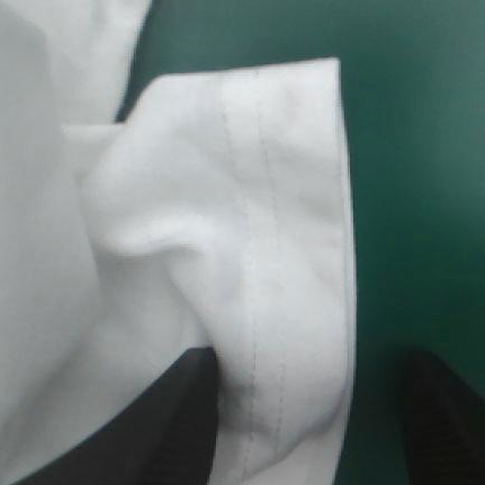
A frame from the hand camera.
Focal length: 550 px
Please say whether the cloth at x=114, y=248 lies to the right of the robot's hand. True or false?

false

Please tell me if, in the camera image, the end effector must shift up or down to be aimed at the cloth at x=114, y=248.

up

